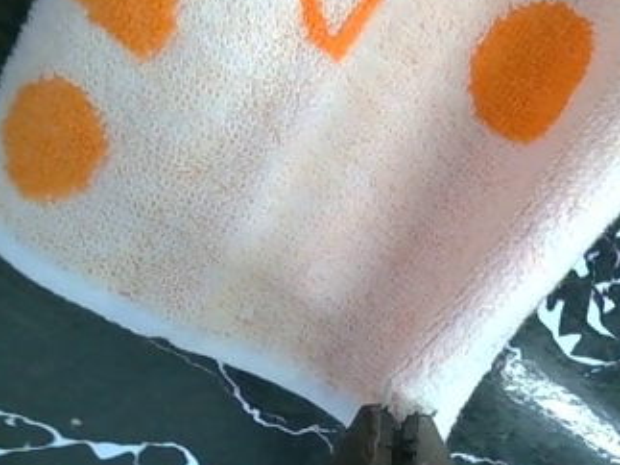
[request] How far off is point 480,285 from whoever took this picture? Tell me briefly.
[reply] Estimated at 5.8 in.
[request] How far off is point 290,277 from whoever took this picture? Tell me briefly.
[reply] Estimated at 6.0 in.
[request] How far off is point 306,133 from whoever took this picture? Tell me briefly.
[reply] Estimated at 5.7 in.
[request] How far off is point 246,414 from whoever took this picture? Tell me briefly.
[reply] Estimated at 7.8 in.
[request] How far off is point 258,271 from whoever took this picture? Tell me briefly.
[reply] Estimated at 5.9 in.
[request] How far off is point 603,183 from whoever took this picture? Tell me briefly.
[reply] Estimated at 5.6 in.
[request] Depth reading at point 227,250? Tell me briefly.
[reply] That's 5.8 in.
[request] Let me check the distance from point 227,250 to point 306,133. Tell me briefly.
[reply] Roughly 1.1 in in a straight line.
